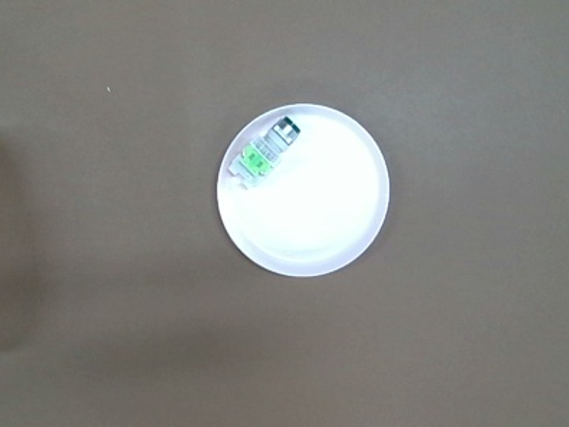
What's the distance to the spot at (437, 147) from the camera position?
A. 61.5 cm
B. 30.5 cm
A.

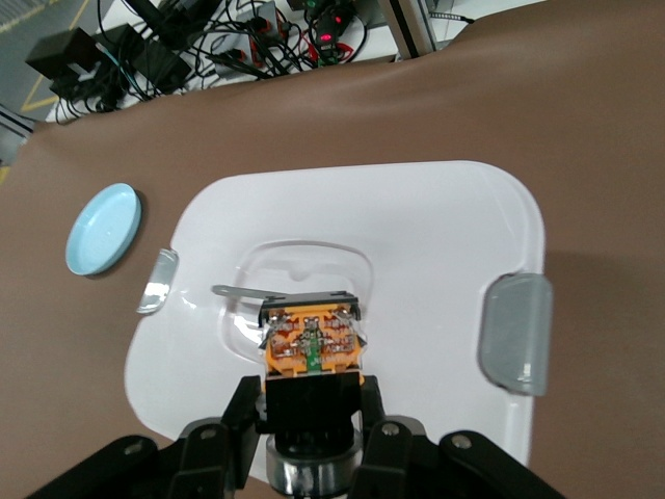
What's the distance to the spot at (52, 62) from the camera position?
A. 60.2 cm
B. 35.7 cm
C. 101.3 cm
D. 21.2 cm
C.

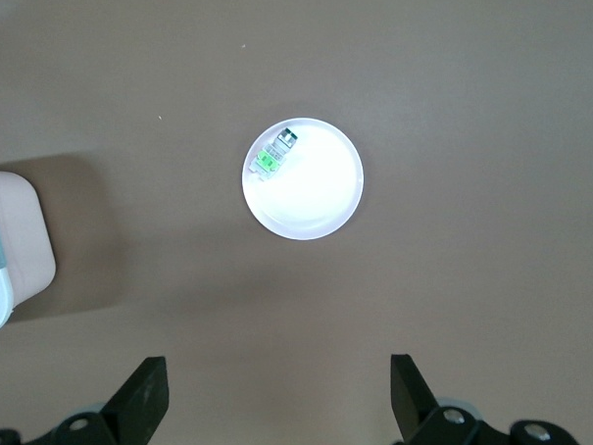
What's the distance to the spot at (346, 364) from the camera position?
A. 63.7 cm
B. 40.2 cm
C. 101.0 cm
A.

